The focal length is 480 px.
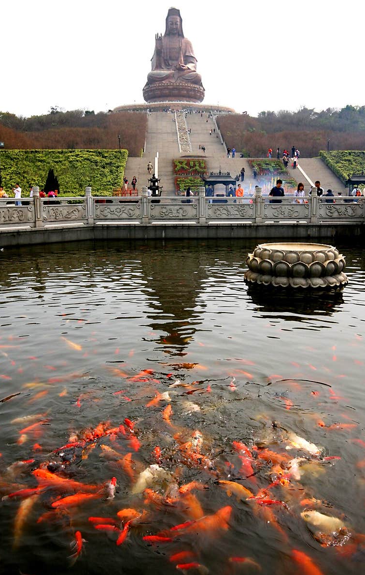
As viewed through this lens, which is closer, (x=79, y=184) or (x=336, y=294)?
(x=336, y=294)

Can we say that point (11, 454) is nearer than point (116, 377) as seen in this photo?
Yes

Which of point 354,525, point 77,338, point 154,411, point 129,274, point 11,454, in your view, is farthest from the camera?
point 129,274

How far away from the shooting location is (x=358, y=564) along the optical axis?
278cm

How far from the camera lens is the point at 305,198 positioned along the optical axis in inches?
770

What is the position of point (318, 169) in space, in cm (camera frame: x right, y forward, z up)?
(1156, 4048, 1005)

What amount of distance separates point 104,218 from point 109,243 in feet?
5.34

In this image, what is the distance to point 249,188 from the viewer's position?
114 ft

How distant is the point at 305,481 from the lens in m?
3.51

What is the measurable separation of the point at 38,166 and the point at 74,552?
39066mm

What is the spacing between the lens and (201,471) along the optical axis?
11.9 feet

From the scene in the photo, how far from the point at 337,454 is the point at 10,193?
1303 inches

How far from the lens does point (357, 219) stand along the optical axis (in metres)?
19.8

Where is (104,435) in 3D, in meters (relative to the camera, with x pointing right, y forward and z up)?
(-0.68, 4.19, -1.28)

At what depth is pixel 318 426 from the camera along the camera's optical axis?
433 cm

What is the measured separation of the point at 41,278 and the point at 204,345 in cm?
623

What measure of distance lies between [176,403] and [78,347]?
2271 mm

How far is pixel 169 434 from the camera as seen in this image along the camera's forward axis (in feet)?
13.7

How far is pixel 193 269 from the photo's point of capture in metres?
12.6

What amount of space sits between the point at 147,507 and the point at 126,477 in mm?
367

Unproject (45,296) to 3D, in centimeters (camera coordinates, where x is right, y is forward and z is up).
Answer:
(-273, 966, -18)

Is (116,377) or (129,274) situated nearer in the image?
(116,377)

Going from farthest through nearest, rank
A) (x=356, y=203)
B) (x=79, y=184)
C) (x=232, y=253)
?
(x=79, y=184) > (x=356, y=203) > (x=232, y=253)
